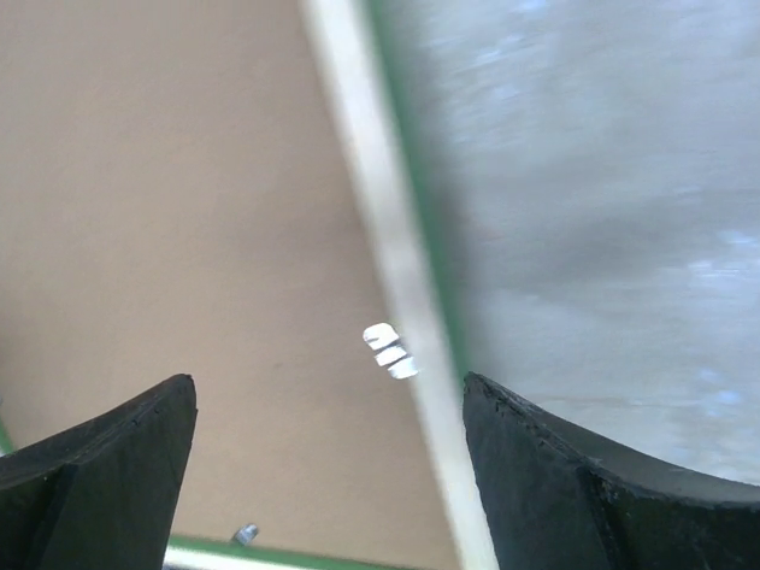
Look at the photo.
From the hand's current position, the clip near x=389, y=351 is to the right.
Projected onto the approach axis, the distance from the fingertips to the clip near x=389, y=351 comes to 46 mm.
